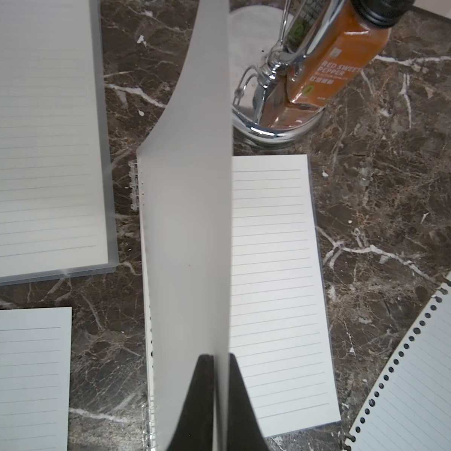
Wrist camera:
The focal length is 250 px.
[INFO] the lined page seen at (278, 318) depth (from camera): 25.2cm
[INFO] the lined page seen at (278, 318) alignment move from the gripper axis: Right by 6.4cm and down by 10.4cm
